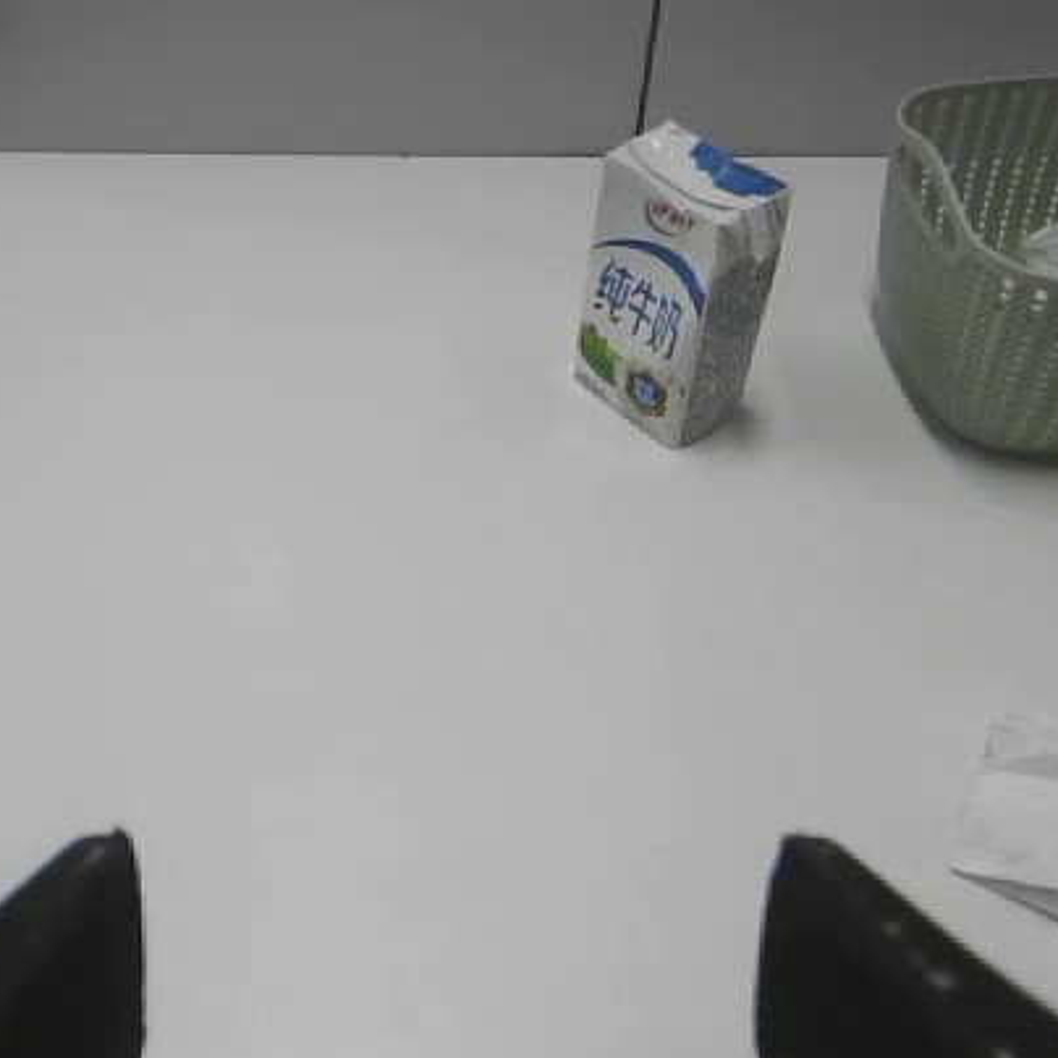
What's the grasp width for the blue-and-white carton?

7.0 cm

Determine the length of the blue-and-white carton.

11.2 cm

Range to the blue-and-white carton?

46.2 cm

